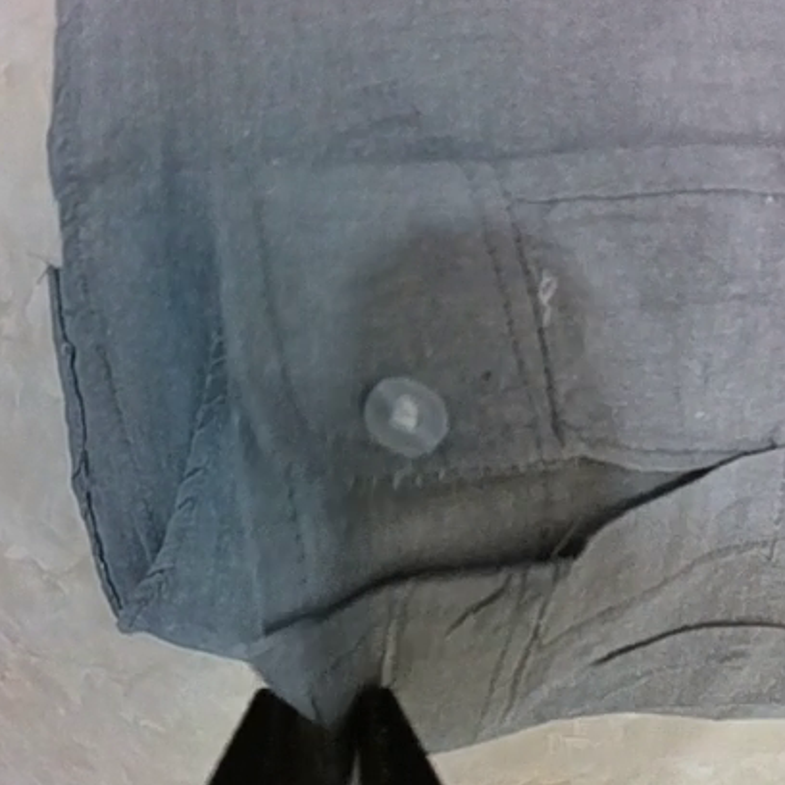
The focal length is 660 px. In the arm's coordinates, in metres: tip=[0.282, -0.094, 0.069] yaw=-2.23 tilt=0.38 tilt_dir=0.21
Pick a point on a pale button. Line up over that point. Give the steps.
Pale button: at (405, 414)
Spot straight below the gripper: (324, 718)
Gap right in the picture ~ -0.001 m
Gap up in the picture ~ 0.035 m
Picture right, in the arm's axes = (cos(yaw), sin(yaw)) = (cos(-2.23), sin(-2.23)) = (-0.612, -0.790)
Picture up, in the arm's axes = (-sin(yaw), cos(yaw)) = (0.790, -0.612)
Move = gap right * picture right + gap up * picture up = -0.001 * (-0.612, -0.790) + 0.035 * (0.790, -0.612) = (0.028, -0.021) m
Goal = tip + move = (0.282, -0.094) + (0.028, -0.021) = (0.310, -0.115) m
Distance to move = sqrt(0.028**2 + (-0.021)**2) = 0.035 m
Lined up to begin with (within 0.02 m)? 0.035 >= 0.02, so no
